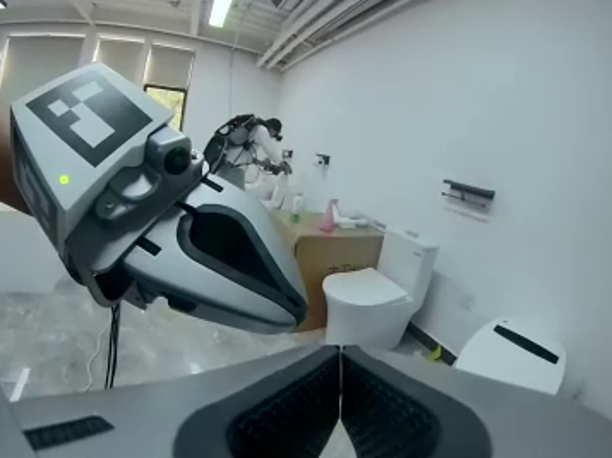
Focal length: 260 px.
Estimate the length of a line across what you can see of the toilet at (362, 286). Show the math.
Physical size ≈ 58.1 cm
Edges: (327, 279), (423, 298)
Apparent size = √((423 − 327)² + (298 − 279)²) = 98 px
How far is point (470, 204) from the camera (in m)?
1.433
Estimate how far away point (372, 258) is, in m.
1.722
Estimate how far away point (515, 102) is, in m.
1.194
